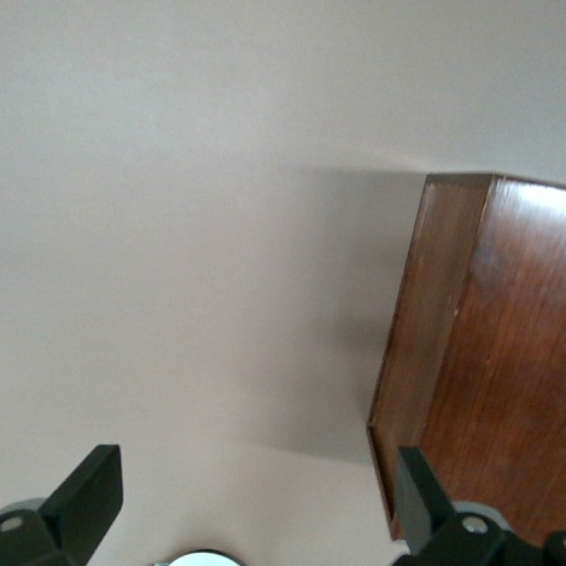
Is 130 millimetres more than the distance from the fingertips to the box at pixel 549,386? Reply YES or NO.
NO

